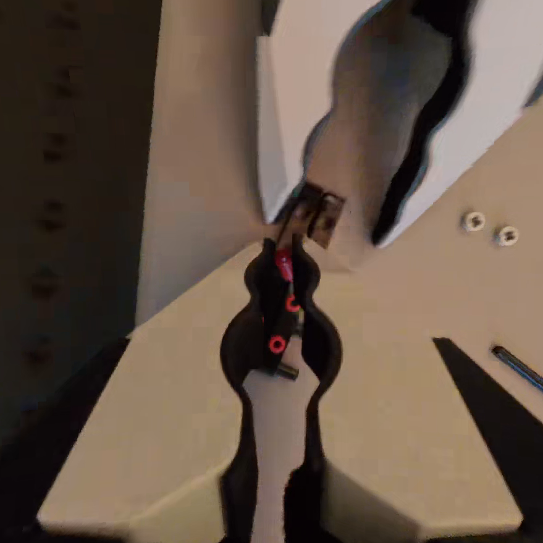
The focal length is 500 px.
### For the log: distance between the black beam assembly seen at x=282, y=314 and the surface at x=62, y=339?
about 76 mm

### The surface at x=280, y=525 from the surface at x=395, y=275, distance?
about 105 mm

### Taking 80 mm as the threshold, is the black beam assembly seen at x=282, y=314 beyond it from the camera?
yes

### What depth does the camera see the surface at x=336, y=238 at?
about 193 mm

### whether the surface at x=89, y=249 is farther from the viewer than the surface at x=395, y=275
no

### Please tell me the depth of the surface at x=62, y=339 as seen from the camera.
about 162 mm

### is the surface at x=280, y=525 closer than 100 mm to the camera
no

